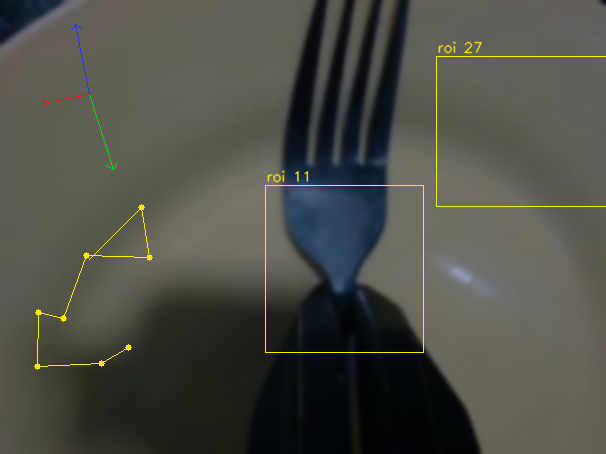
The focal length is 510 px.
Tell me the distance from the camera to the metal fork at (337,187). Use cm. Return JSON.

{"answer_cm": 10.7}

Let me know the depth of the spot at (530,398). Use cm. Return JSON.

{"answer_cm": 12.6}

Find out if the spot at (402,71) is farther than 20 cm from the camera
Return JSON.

{"answer": false}

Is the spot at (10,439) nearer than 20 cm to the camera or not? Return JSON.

{"answer": true}

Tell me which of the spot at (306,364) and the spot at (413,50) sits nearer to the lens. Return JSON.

{"answer": "spot at (306,364)"}

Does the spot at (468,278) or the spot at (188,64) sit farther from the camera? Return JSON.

{"answer": "spot at (468,278)"}

